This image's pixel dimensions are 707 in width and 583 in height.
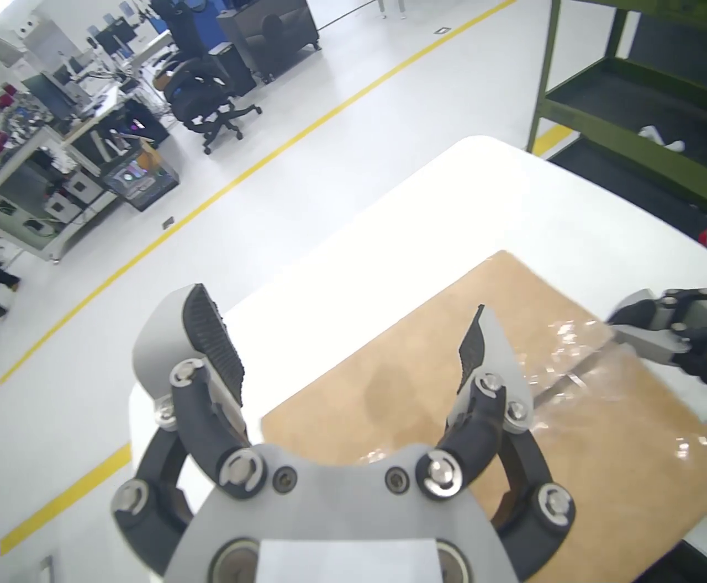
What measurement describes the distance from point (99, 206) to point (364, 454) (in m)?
3.504

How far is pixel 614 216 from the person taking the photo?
40.2 cm

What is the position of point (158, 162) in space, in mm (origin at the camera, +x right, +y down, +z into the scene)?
(-1676, -1198, 2298)

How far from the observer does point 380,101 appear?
1947mm

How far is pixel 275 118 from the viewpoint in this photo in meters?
2.393

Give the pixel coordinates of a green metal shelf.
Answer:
(624, 94)

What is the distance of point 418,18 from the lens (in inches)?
97.99

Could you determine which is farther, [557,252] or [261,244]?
[261,244]

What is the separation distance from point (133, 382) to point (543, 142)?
2.616 m

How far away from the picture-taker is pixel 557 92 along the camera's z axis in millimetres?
771

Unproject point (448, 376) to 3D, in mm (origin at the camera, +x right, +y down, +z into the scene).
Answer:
(91, 72, 228)

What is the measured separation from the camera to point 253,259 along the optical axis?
1.585m

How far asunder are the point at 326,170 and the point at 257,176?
60.8cm

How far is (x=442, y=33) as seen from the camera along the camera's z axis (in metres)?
2.186

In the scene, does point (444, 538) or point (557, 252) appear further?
point (557, 252)

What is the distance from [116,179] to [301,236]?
6.472 feet

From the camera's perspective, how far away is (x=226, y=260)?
1664 millimetres

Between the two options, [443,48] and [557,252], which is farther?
[443,48]
